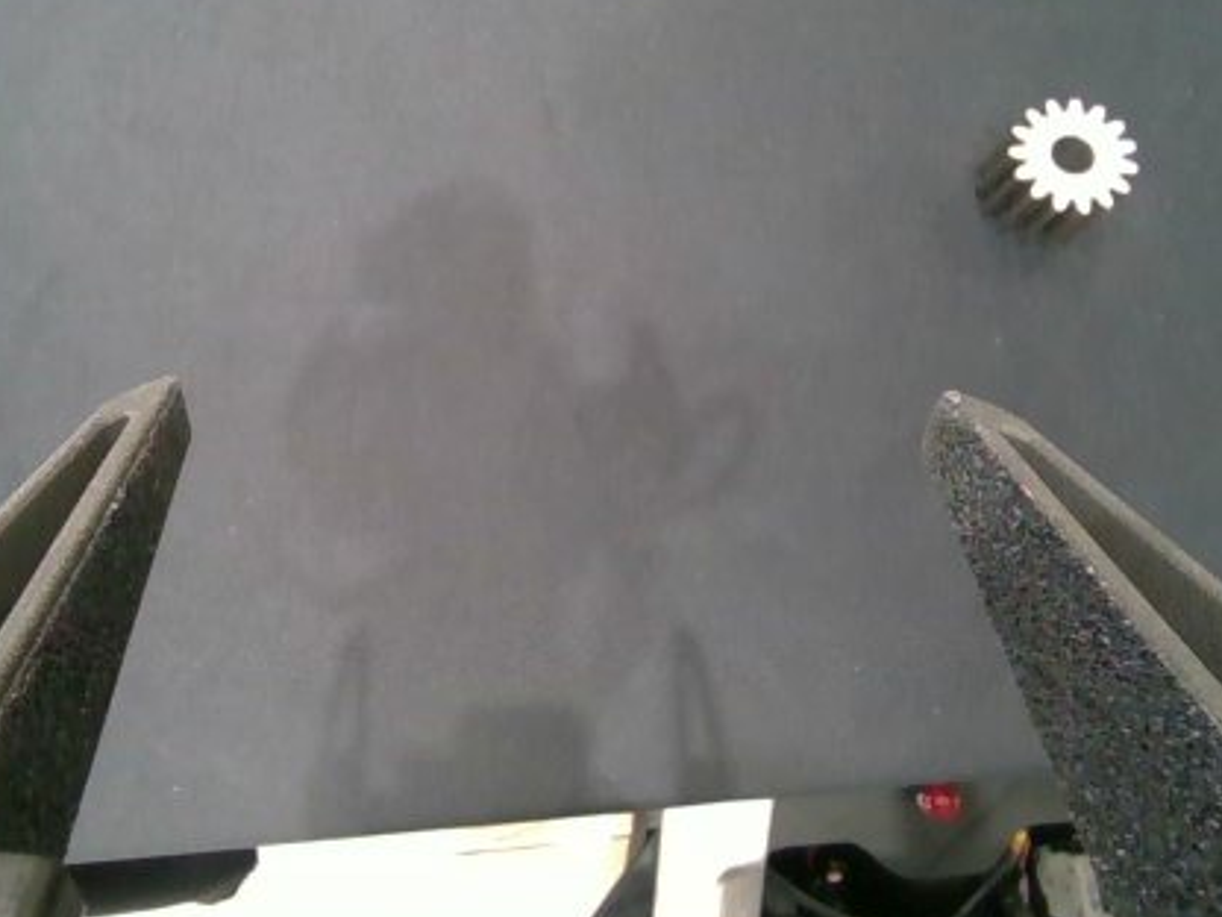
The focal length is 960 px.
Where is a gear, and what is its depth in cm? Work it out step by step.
Position in the image: (1056, 174)
Edges: (1013, 133), (1102, 209)
Size in pixels = √((1102 − 1013)² + (209 − 133)²) = 117 px
Physical size ≈ 4.0 cm
Distance from the camera = focal length × physical size / size in pixels = 960 × 4.0 / 117 = 32.8 cm
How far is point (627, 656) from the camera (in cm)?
31.5
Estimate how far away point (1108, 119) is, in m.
0.35
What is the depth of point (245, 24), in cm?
37.0
